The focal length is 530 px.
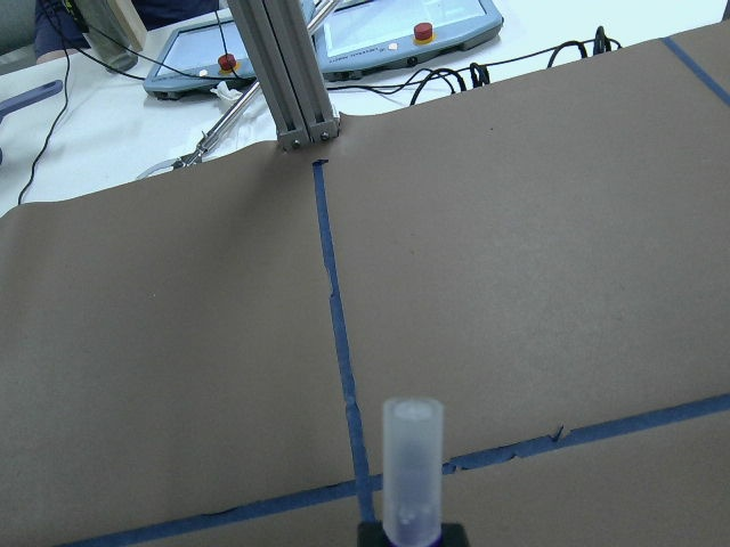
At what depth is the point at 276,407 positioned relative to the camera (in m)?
0.40

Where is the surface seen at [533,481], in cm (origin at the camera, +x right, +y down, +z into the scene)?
(10.3, 13.0, 32.6)

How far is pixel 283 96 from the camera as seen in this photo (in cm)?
53.5

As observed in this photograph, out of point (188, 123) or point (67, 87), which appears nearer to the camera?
point (188, 123)

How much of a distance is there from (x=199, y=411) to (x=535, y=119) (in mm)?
423

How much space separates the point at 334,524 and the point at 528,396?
15.4 centimetres

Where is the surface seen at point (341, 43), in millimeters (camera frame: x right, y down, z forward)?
(-41, -376, 869)

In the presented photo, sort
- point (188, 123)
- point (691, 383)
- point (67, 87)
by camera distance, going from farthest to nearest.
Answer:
point (67, 87) → point (188, 123) → point (691, 383)

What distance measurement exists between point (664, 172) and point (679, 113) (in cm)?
8.6

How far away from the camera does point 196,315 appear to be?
1.548ft

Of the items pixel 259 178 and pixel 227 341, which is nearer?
pixel 227 341

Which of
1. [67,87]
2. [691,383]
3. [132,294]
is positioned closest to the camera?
[691,383]

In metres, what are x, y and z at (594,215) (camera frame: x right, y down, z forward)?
(0.193, -0.047, 0.445)

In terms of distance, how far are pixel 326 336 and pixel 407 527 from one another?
28.7 centimetres

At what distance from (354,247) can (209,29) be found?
0.74 metres

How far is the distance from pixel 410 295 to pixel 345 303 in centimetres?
5.5

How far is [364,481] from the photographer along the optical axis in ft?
1.14

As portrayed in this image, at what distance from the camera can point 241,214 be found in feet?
1.79

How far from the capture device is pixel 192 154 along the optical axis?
77.3 cm

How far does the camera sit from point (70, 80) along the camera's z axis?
1.07 metres

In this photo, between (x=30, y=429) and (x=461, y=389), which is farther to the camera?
(x=30, y=429)

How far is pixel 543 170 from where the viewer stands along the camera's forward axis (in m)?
0.49

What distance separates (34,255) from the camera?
22.71 inches
